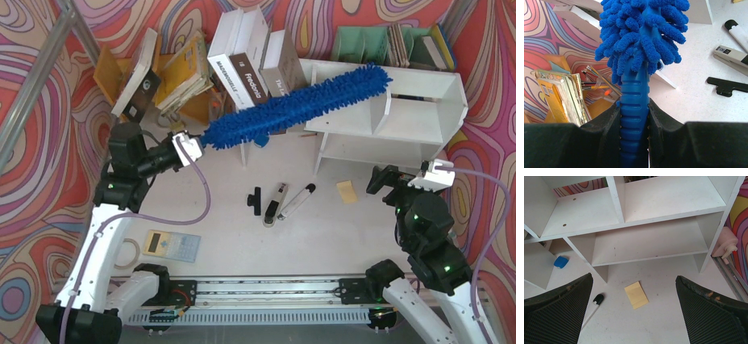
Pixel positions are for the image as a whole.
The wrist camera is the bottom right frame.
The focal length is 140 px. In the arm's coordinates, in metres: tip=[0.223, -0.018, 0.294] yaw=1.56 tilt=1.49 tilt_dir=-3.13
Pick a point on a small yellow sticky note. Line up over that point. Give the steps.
Small yellow sticky note: pixel (636, 295)
Going straight down, the gripper lands at: (655, 326)
Gap right in the picture ≈ -0.051 m
Gap up in the picture ≈ 0.090 m
Picture right, in the arm's axes = (cos(yaw), sin(yaw)) = (cos(1.56), sin(1.56)) = (0.011, 1.000)
Picture up, in the arm's axes = (-sin(yaw), cos(yaw)) = (-1.000, 0.011)
Move = gap right · picture right + gap up · picture up = -0.051 · (0.011, 1.000) + 0.090 · (-1.000, 0.011) = (-0.091, -0.050) m
New position = tip + move = (0.223, -0.018) + (-0.091, -0.050) = (0.132, -0.068) m
Length of the move = √((-0.091)² + (-0.050)²) = 0.104 m
Lined up before moving (within 0.02 m)? 0.104 ≥ 0.02, so no
